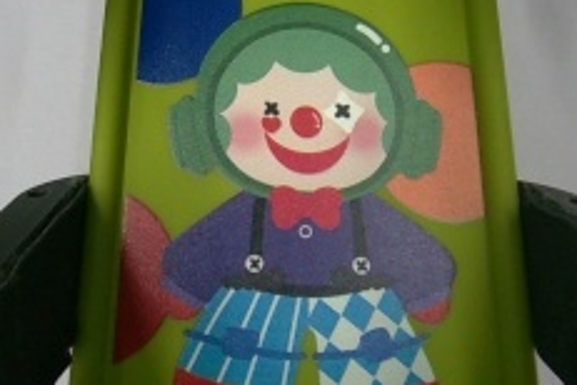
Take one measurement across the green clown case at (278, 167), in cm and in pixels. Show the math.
True size ≈ 6.5 cm
Endpoints: (93, 167), (510, 167)
Apparent size = 510 − 93 = 417 px
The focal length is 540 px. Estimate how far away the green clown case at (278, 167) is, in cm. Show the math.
Distance from the camera = focal length × true size ÷ apparent size = 540 × 6.5 ÷ 417 = 8.4 cm
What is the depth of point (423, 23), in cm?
9.2
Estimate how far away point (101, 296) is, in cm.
7.9
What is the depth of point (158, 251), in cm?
8.1
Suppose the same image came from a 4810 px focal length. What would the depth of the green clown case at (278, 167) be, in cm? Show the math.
Distance from the camera = focal length × true size ÷ apparent size = 4810 × 6.5 ÷ 417 = 75.0 cm
